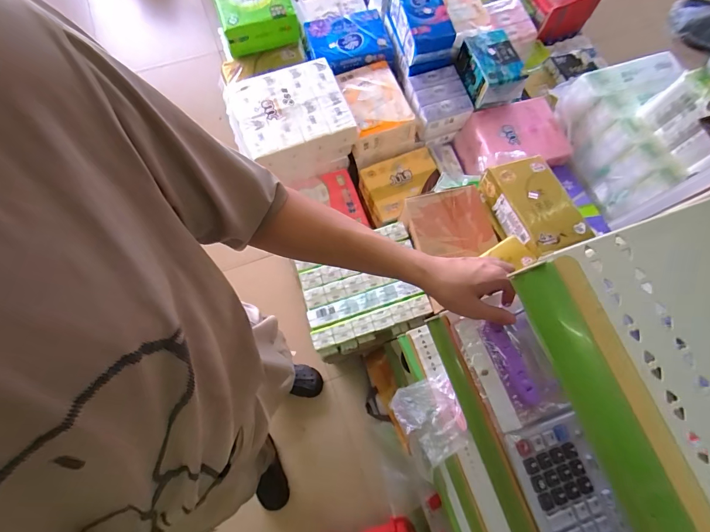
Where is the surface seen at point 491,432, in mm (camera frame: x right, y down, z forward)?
(180, 219, 466)

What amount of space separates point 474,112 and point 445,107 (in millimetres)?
118

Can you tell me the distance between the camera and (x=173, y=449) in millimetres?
326

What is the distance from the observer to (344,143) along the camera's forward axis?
1170mm

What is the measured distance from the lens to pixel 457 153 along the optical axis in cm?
135.1

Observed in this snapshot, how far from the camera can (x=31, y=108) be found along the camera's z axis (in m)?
0.172

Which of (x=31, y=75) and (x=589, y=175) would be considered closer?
(x=31, y=75)

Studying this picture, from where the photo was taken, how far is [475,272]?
17.15 inches

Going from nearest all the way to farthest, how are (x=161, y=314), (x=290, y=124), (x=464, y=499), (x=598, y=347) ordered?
1. (x=598, y=347)
2. (x=161, y=314)
3. (x=464, y=499)
4. (x=290, y=124)

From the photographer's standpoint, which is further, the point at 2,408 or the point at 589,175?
the point at 589,175

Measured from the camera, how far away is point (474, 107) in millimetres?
1220

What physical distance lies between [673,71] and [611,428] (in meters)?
1.469

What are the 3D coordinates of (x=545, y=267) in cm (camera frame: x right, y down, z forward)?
(12.7, 0.1, 23.7)

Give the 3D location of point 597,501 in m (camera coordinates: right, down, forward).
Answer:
(0.290, 0.282, 0.424)

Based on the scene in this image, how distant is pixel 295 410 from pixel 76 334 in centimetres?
141.5

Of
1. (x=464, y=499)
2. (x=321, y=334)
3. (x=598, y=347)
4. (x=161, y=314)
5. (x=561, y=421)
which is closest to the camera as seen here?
(x=598, y=347)

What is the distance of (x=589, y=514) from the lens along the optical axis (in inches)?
16.52

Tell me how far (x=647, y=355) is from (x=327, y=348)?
77.5cm

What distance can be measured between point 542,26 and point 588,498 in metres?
1.889

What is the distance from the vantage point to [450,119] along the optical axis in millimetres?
1219

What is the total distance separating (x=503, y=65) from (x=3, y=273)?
1326mm

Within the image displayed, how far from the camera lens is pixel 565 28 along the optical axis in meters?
1.645
